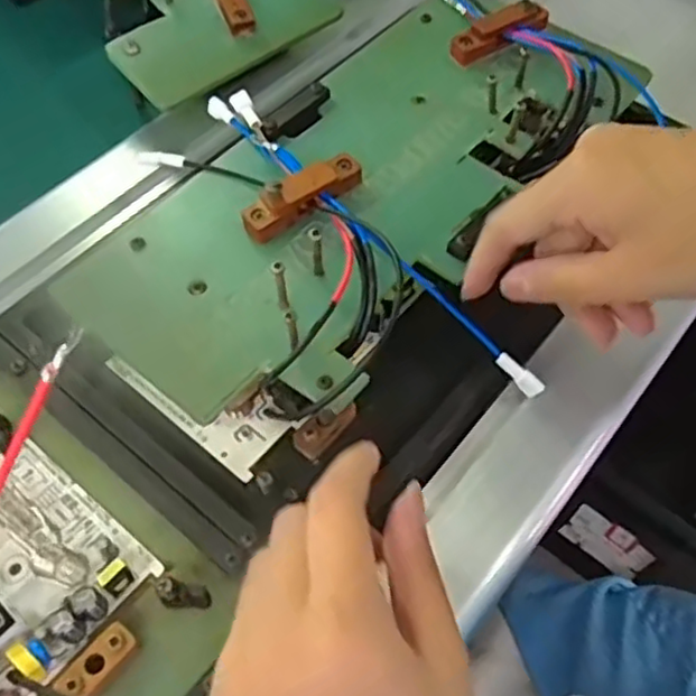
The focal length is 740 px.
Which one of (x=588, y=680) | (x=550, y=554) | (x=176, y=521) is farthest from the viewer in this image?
(x=550, y=554)

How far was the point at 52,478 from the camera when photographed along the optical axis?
31.5 cm

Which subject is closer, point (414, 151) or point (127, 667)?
point (127, 667)

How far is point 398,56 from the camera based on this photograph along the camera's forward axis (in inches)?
15.67

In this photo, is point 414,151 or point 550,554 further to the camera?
point 550,554

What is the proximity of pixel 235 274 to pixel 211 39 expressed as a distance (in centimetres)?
16.3

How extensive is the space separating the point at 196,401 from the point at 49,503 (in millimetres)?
80

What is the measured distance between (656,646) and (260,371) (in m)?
0.32

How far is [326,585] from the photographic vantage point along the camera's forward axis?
0.21m

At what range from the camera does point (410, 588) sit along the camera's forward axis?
23.9 centimetres

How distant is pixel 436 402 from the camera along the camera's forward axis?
0.34m

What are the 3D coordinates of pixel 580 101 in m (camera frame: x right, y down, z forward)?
(0.115, -0.122, 0.365)

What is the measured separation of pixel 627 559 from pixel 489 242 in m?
0.78

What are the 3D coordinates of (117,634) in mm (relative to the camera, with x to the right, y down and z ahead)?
(-84, 104, 269)

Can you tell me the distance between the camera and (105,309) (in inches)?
12.28

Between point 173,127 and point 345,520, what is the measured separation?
0.26 metres

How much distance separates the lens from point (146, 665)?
27.3cm

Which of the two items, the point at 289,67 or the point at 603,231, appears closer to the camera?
the point at 603,231

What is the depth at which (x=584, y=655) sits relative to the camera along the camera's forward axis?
445 mm

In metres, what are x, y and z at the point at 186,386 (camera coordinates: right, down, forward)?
(-0.064, 0.015, 0.294)

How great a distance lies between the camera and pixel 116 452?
0.31 metres

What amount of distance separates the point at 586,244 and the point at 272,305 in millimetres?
129

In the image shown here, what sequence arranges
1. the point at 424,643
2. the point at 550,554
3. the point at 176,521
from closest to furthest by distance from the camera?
the point at 424,643
the point at 176,521
the point at 550,554
